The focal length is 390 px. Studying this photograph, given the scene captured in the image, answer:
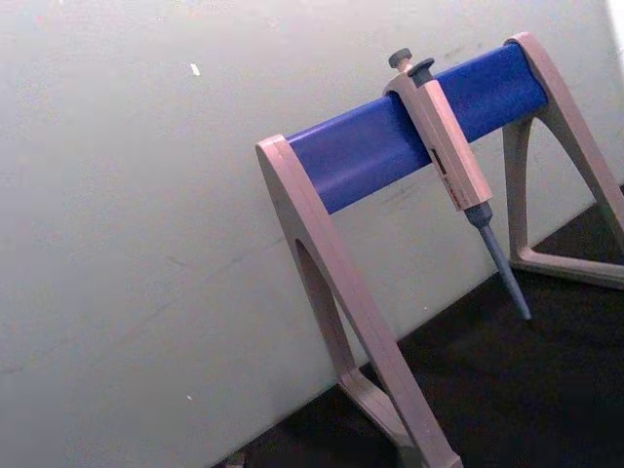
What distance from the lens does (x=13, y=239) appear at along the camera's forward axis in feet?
1.12

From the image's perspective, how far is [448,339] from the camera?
0.46m

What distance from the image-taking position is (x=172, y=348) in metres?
0.41

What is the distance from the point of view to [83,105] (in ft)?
1.13

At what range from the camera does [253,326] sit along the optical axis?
43.2 cm

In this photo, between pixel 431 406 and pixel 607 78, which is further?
pixel 607 78

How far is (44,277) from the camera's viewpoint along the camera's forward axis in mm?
354

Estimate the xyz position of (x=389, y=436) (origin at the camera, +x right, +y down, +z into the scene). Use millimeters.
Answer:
(71, 194, 356)

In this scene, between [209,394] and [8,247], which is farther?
[209,394]

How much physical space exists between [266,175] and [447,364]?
0.951 feet

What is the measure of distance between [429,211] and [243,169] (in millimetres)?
238

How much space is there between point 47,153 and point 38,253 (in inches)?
3.59

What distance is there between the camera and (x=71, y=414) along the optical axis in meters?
0.38

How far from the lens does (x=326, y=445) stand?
0.38m

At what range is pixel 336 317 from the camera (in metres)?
0.38

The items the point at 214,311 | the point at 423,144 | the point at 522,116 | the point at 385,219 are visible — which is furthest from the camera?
the point at 385,219

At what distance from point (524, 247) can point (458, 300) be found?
0.11 meters

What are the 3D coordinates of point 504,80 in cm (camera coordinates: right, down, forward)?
(17.0, -13.1, 33.9)

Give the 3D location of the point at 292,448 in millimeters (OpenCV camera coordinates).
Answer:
(-23, 233, 403)

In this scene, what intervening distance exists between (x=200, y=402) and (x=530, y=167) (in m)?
0.53

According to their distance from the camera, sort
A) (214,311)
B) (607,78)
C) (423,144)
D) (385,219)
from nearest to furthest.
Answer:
(423,144) → (214,311) → (385,219) → (607,78)

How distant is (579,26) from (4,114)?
71.8 cm

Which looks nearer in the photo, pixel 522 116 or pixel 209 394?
pixel 522 116
